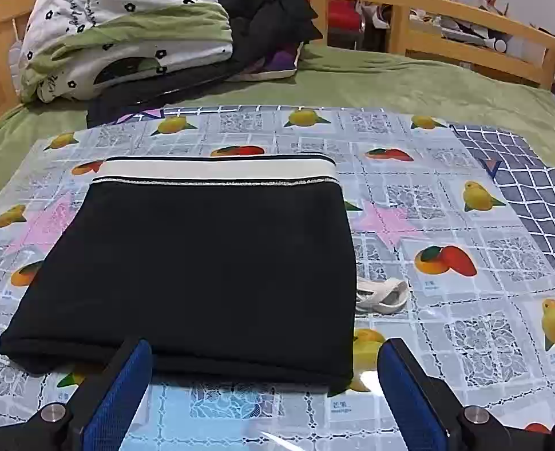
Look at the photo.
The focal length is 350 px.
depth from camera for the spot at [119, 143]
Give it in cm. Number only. 59.3
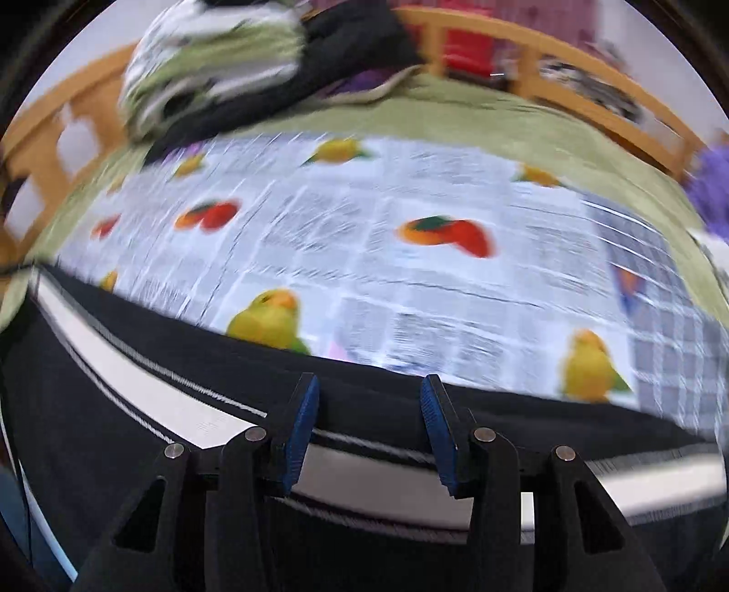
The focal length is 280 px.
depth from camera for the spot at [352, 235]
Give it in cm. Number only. 22.4
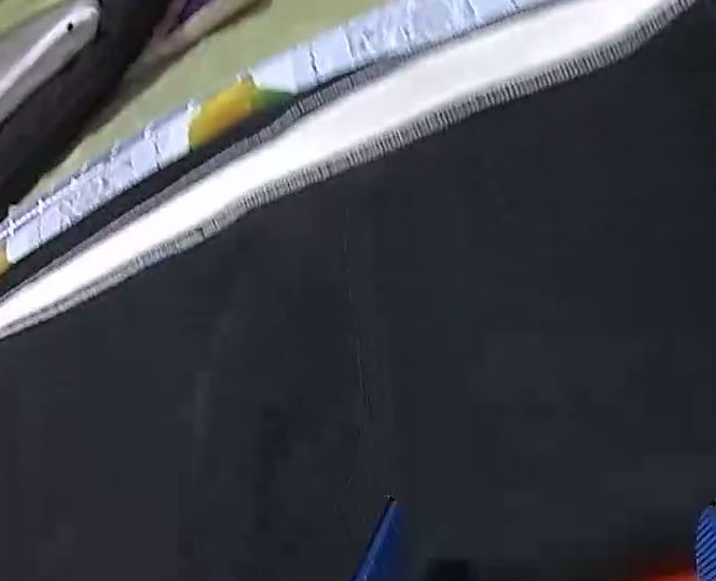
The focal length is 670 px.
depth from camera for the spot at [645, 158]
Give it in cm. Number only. 19.8
